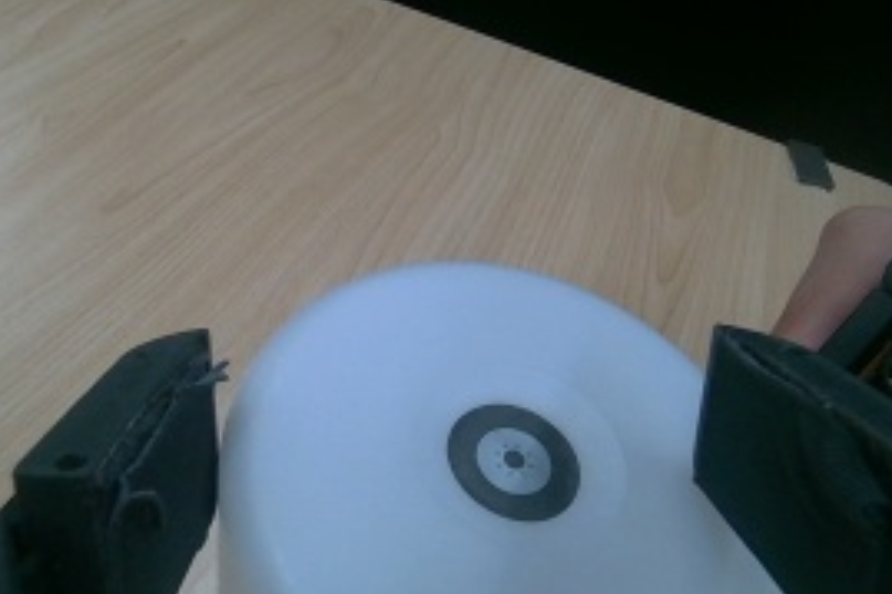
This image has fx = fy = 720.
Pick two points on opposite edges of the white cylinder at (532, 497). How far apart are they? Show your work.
Actual size ≈ 6.1 cm
Edges: (220, 497), (701, 497)
Apparent size = 701 - 220 = 481 px
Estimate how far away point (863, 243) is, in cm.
17.3
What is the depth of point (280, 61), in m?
0.398
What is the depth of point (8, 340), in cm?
24.6
